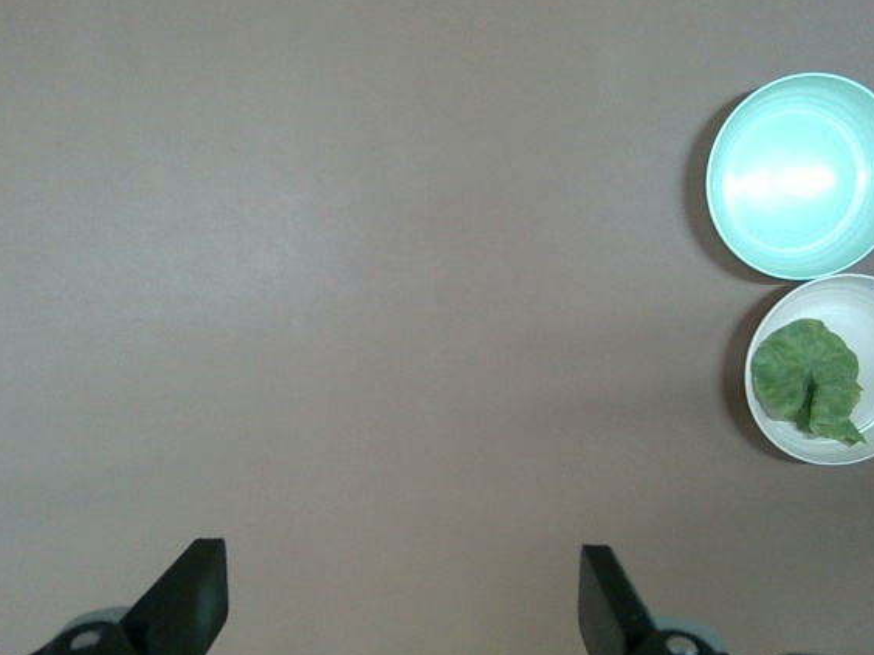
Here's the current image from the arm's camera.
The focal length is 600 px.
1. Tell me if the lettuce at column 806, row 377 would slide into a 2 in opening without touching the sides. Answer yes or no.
no
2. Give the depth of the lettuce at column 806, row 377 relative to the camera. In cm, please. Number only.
61.2
